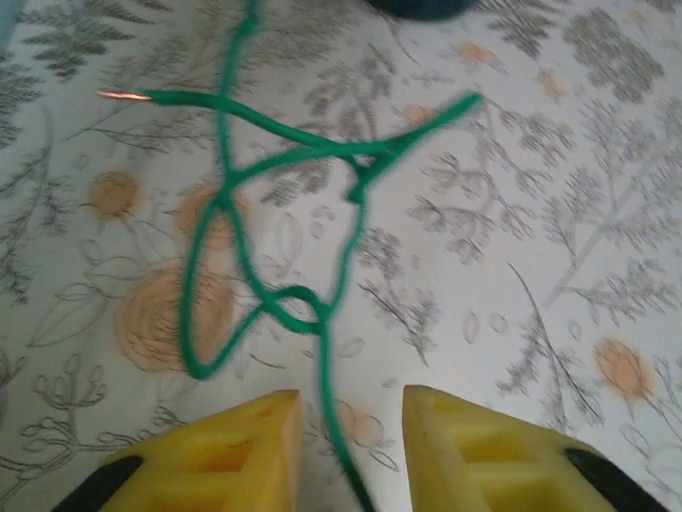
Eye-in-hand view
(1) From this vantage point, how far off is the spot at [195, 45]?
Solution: It's roughly 19.6cm from the lens.
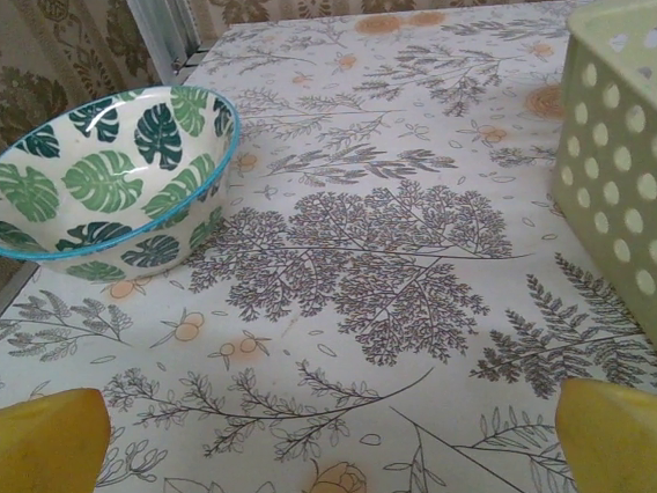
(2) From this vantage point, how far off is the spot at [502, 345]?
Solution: It's roughly 17.1cm from the lens.
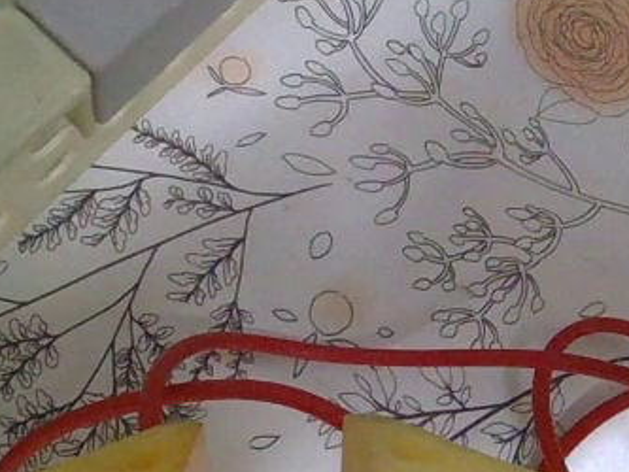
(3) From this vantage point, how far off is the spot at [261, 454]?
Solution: It's roughly 13.9cm from the lens.
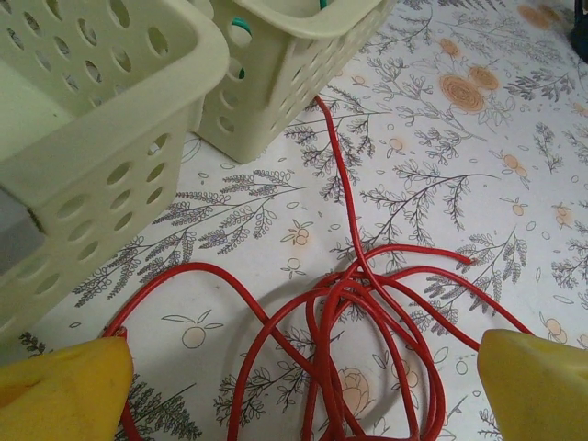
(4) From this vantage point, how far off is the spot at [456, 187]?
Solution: It's roughly 21.8cm from the lens.
